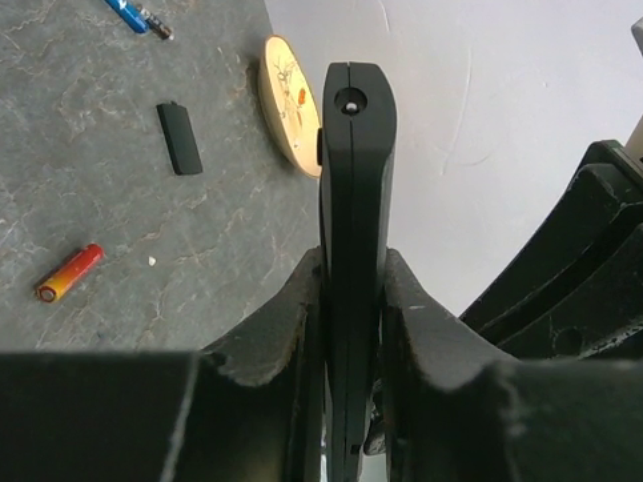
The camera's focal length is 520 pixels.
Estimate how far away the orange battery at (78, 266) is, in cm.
27.0
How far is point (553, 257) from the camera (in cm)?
17.1
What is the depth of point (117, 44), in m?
0.369
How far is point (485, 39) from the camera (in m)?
0.768
